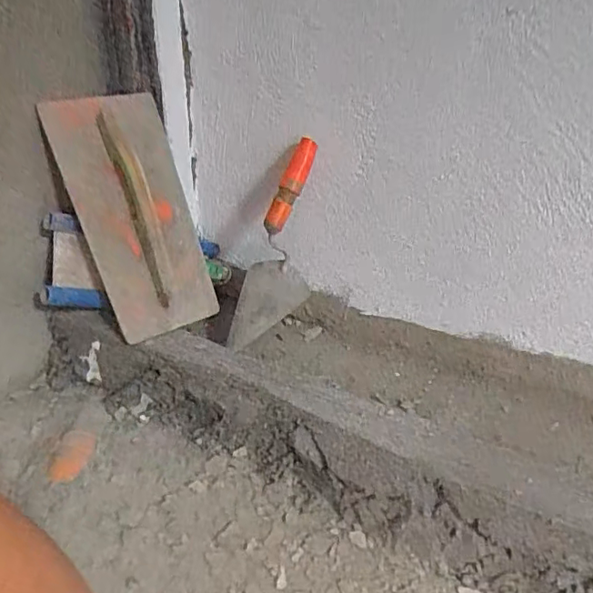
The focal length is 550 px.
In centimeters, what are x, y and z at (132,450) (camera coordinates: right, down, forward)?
(-20.3, 19.0, 68.2)

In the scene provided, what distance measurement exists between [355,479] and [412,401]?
0.665 ft

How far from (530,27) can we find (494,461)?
0.482m

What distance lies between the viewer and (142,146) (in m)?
0.740

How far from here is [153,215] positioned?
71.9 cm

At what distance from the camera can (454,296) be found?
0.795m

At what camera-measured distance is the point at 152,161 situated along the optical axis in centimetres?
74.7

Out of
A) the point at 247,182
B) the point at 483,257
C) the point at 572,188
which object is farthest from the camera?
the point at 247,182

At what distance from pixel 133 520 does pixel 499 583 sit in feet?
1.248

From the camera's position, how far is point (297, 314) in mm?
898

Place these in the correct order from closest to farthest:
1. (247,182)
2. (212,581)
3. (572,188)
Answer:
(212,581) < (572,188) < (247,182)

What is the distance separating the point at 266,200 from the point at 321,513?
17.92 inches

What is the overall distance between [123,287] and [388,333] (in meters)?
0.398

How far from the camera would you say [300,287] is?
780 millimetres

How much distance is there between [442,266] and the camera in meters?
0.788

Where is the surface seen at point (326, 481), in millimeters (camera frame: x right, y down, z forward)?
(34, 206, 615)

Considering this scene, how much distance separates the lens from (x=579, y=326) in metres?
0.730

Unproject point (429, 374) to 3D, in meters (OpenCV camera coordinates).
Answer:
(0.200, 0.117, 0.830)

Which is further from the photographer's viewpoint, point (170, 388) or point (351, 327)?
point (351, 327)

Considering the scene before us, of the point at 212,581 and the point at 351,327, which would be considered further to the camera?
the point at 351,327

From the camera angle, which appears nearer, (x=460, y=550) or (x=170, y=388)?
(x=460, y=550)

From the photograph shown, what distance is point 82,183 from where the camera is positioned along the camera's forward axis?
696 millimetres

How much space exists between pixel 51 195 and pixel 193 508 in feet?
1.392
